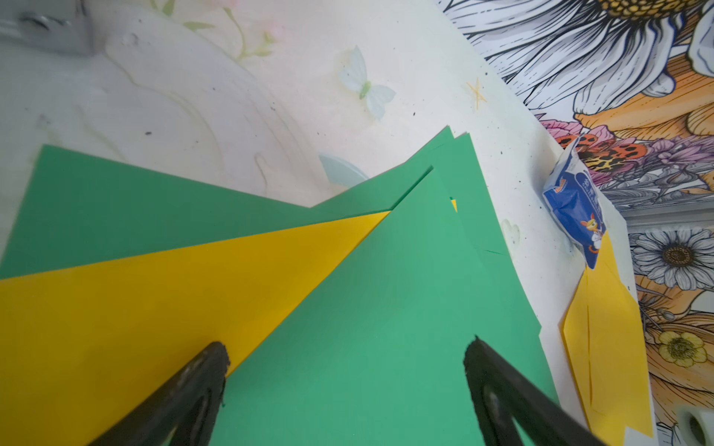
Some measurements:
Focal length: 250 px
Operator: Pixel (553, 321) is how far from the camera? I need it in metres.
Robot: The camera is separated from pixel (553, 321) by 0.268 metres.
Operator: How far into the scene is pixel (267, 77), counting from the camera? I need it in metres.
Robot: In this image, the depth of pixel (267, 77) is roughly 0.125 metres.
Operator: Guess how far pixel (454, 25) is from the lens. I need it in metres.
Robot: The range from the camera to pixel (454, 25) is 0.242 metres.
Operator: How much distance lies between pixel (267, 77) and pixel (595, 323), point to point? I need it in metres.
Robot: A straight line from pixel (267, 77) to pixel (595, 323) would be 0.476 metres long.
